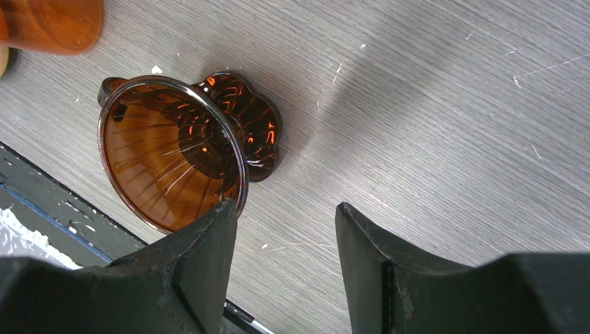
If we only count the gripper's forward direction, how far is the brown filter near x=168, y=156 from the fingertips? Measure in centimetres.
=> Along the gripper's pointing direction, the brown filter near x=168, y=156 lies ahead of the fingertips by 7.3 centimeters.
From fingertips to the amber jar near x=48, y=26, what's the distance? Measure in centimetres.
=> The gap between the jaw tips and the amber jar near x=48, y=26 is about 23.1 centimeters.
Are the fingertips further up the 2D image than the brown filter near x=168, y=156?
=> No.
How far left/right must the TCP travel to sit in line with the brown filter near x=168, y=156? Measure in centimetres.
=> Seen from the wrist camera, the brown filter near x=168, y=156 is offset from the fingertips by 9.0 centimeters to the left.
